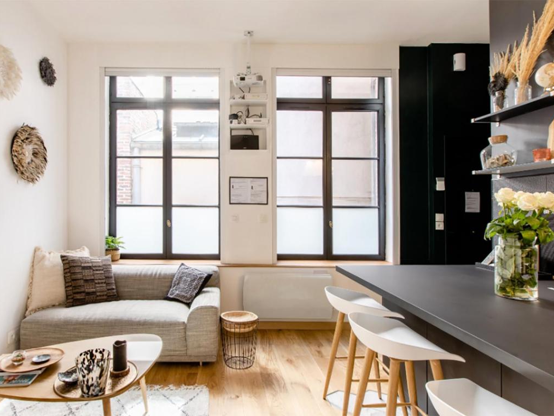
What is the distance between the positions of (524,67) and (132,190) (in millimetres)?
3671

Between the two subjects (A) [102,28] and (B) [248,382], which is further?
(A) [102,28]

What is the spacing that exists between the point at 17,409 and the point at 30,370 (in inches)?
24.9

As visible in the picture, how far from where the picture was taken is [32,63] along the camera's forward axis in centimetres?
296

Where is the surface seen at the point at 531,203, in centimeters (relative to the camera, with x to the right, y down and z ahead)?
(106, -2, 139)

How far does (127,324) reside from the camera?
2.59 m

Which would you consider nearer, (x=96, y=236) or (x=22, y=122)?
(x=22, y=122)

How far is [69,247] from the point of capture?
11.8 ft

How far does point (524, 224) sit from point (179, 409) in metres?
2.16

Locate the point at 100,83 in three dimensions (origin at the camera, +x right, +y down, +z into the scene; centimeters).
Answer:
(-189, -133, 359)

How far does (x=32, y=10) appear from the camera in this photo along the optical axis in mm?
2955

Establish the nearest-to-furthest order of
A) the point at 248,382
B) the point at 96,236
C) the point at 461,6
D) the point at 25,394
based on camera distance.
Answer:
the point at 25,394, the point at 248,382, the point at 461,6, the point at 96,236

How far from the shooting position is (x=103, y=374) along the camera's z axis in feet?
5.19

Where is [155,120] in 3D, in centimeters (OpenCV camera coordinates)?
(-139, -99, 382)

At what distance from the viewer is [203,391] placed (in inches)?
90.9

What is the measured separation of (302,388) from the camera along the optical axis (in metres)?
2.35

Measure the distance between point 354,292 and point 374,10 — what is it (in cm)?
248

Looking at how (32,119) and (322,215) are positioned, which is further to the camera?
(322,215)

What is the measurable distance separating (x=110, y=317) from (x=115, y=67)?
2.59m

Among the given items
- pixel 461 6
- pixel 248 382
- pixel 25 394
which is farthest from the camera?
pixel 461 6

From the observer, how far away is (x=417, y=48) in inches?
145

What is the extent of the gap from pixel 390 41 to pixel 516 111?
2.01m

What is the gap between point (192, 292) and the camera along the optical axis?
303cm
